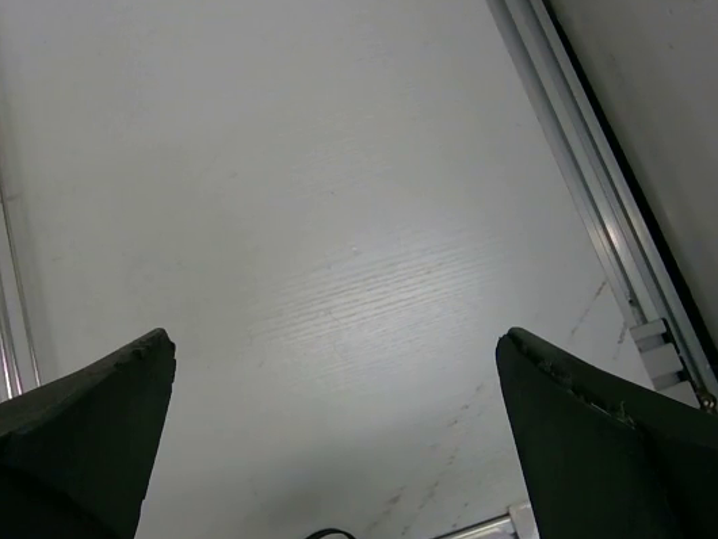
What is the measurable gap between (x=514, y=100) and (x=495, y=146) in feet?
0.14

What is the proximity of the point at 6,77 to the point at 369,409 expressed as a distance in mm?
402

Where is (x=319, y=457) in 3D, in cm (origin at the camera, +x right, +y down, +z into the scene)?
(-2.8, 13.0, 37.2)

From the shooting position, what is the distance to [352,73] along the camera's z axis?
0.43m

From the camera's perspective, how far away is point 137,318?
1.271 feet

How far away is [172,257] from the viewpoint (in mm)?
395

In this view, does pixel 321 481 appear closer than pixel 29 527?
No

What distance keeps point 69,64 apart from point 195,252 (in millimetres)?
203

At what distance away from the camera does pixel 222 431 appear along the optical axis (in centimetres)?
37.5

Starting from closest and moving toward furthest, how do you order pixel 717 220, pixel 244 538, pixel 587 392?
1. pixel 587 392
2. pixel 244 538
3. pixel 717 220

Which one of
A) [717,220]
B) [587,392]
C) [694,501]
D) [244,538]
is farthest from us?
[717,220]

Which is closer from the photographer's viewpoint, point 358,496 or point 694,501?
point 694,501

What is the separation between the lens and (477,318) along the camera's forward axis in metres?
0.39

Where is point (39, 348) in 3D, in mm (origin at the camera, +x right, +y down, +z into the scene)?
(-236, 59, 384)

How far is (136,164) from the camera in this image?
1.356 ft

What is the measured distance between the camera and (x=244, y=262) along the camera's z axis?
0.39 meters

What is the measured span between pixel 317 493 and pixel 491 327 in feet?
0.55

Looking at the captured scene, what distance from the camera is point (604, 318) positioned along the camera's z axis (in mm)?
395

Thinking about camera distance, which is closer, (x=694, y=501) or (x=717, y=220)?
(x=694, y=501)

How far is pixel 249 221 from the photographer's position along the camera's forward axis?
400mm

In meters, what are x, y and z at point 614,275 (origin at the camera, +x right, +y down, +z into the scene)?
(0.191, 0.004, 0.403)

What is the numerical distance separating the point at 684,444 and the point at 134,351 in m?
0.11

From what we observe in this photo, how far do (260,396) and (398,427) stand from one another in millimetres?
100
